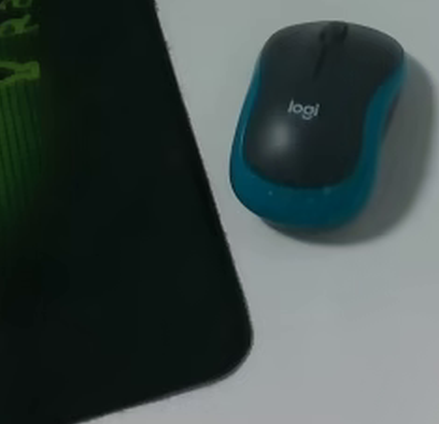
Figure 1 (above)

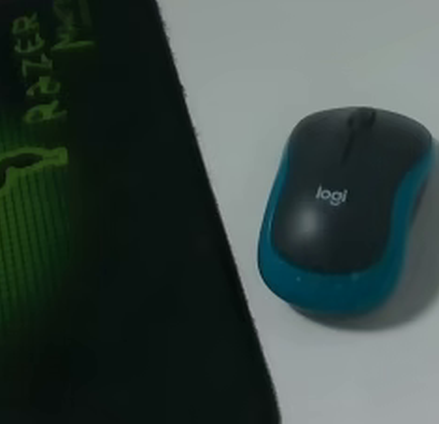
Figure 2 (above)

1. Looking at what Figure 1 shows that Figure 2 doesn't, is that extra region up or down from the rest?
Down.
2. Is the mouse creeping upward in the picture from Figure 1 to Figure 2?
No.
